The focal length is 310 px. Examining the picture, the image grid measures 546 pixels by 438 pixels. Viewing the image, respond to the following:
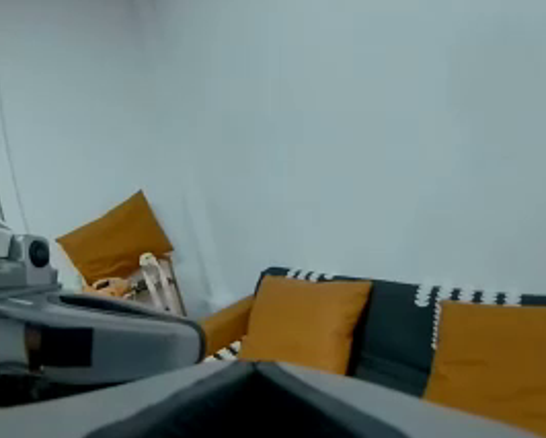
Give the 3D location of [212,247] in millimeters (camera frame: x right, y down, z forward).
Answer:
(-342, 164, 1715)

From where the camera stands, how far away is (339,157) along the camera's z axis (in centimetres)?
101.1

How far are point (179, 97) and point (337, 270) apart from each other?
1230mm

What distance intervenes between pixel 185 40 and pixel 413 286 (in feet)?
5.073

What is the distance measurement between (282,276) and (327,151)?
57.9 cm

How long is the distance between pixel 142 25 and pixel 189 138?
822 millimetres

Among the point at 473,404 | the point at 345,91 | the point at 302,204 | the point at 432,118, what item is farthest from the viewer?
the point at 302,204

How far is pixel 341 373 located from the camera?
878mm

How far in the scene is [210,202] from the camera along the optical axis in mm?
1613

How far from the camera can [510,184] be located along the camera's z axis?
0.670 metres

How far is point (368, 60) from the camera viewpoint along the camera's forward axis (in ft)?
2.783

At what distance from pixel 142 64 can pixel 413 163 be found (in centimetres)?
161.1

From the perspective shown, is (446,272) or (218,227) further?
(218,227)

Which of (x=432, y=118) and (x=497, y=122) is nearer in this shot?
(x=497, y=122)

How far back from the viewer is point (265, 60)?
1.117 m

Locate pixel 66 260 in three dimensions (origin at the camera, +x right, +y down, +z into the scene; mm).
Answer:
(-1053, 218, 1382)

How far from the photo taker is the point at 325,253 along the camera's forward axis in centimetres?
116.2

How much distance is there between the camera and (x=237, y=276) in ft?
5.335

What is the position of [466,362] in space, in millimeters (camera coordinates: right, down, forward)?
(461, 341, 635)

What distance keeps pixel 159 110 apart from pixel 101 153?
1.416 ft

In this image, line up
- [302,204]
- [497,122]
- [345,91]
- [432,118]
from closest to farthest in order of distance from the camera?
1. [497,122]
2. [432,118]
3. [345,91]
4. [302,204]

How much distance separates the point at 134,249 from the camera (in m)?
1.485

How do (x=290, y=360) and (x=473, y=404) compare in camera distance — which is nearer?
(x=473, y=404)
